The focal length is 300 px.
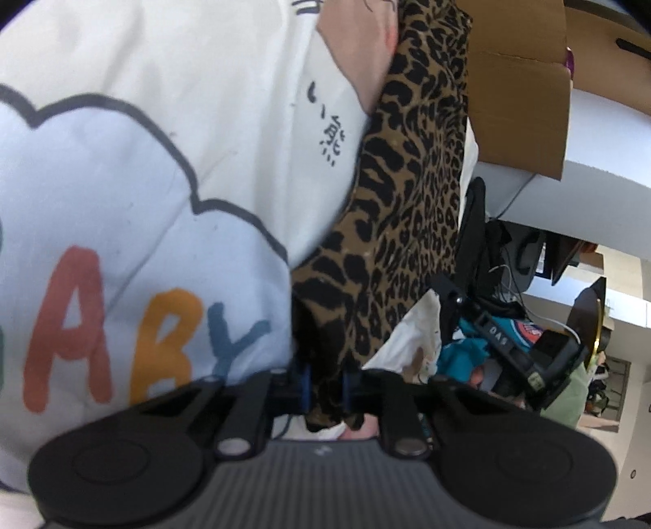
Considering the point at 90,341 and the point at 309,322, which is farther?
the point at 309,322

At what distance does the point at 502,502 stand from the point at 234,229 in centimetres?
11.2

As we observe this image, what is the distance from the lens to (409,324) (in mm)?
318

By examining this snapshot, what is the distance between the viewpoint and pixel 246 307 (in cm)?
11.4

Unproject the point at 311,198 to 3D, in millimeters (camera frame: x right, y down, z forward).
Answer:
(-5, -42, 144)

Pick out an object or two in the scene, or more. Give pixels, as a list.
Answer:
- leopard-print garment [407, 203]

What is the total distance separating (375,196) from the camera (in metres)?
0.160

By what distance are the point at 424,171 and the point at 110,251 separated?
0.727ft

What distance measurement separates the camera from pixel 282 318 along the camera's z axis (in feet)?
0.417

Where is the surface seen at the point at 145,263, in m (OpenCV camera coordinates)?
(-0.052, -0.006, 0.076)

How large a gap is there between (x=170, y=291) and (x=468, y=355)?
671mm

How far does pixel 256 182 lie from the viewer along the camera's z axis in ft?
0.351

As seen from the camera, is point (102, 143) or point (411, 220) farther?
point (411, 220)

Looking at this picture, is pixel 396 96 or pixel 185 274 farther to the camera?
pixel 396 96

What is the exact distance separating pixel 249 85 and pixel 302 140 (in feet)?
0.139

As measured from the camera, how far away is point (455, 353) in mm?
630

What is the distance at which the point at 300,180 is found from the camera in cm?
13.3

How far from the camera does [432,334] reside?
0.412 m
